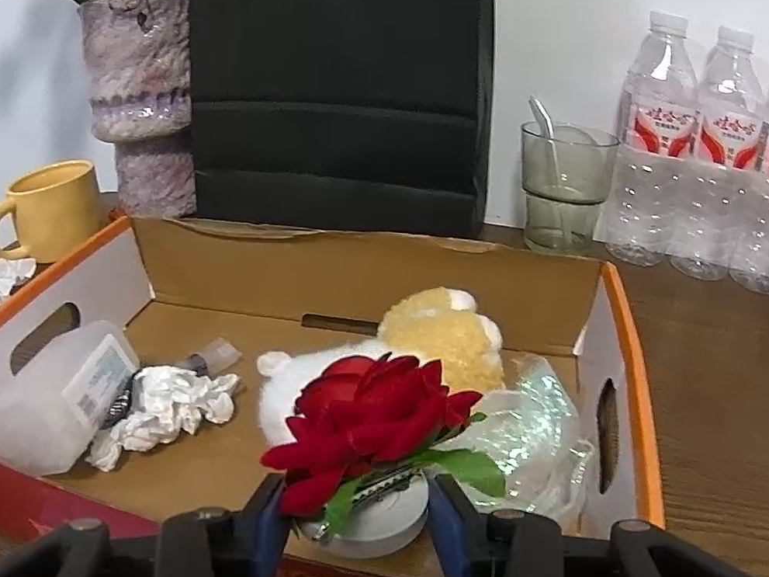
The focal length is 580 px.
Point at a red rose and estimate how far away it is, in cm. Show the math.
Pixel: (368, 413)
Opposite edges: (272, 468), (440, 369)
Size in pixels = √((440 − 272)² + (468 − 369)²) = 195 px
Actual size ≈ 4.6 cm
Distance from the camera = focal length × actual size ÷ size in pixels = 580 × 4.6 ÷ 195 = 13.7 cm
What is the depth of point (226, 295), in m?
0.403
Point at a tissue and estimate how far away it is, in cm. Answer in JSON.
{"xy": [171, 399], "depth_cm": 28.8}
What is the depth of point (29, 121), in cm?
69.3
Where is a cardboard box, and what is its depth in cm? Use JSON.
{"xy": [184, 286], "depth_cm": 40.9}
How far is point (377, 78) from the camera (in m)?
0.409
